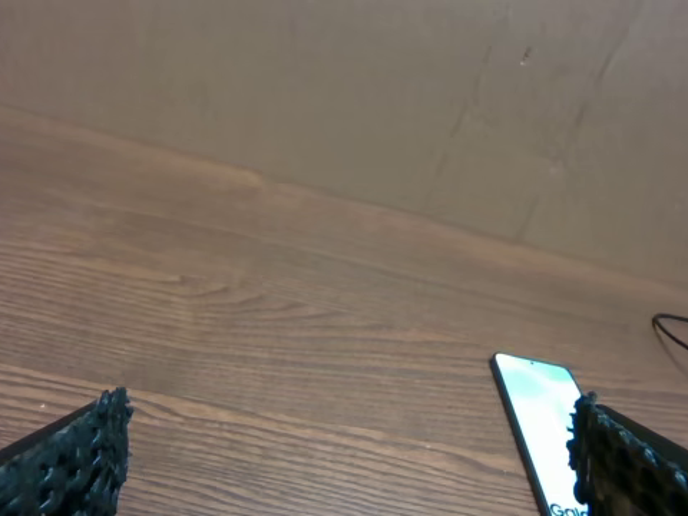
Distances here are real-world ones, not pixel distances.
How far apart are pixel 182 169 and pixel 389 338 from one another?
329mm

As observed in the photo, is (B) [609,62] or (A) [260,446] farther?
(B) [609,62]

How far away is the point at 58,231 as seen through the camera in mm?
393

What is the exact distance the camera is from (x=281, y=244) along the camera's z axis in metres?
0.475

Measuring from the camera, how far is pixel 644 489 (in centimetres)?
7.4

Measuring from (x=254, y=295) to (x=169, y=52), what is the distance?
33.7cm

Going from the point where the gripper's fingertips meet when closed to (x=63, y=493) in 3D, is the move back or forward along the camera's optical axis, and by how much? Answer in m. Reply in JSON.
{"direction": "back", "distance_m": 0.018}

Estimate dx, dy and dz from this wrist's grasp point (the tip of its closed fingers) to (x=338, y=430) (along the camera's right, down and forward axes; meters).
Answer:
(-0.005, 0.078, 0.205)

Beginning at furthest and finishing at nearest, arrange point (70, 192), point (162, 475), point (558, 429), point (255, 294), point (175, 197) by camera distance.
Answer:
point (175, 197) > point (70, 192) > point (255, 294) > point (558, 429) > point (162, 475)

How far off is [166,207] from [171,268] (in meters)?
0.107

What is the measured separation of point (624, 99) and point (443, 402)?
46.5 centimetres

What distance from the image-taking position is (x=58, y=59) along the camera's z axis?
0.549 meters

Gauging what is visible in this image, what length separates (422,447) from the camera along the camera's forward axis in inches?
12.04

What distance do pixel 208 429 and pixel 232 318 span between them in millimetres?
101

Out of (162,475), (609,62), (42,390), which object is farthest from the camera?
(609,62)

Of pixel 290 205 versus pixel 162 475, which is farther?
pixel 290 205

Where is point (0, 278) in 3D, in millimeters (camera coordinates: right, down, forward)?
(-242, 15, 331)

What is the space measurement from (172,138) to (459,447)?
494mm

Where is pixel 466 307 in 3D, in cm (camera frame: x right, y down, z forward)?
(12.4, 5.0, 47.0)

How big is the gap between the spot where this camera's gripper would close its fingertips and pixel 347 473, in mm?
204

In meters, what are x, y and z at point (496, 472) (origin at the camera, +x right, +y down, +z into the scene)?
(0.101, 0.142, 0.305)

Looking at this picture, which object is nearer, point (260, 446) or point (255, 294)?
point (260, 446)

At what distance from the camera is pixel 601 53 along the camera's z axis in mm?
542

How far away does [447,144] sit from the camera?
23.43 inches

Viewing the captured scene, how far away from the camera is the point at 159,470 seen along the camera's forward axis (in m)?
0.248

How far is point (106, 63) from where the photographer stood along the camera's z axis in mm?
552

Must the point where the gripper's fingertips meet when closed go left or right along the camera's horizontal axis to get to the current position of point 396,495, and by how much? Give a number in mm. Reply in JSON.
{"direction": "right", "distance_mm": 29}
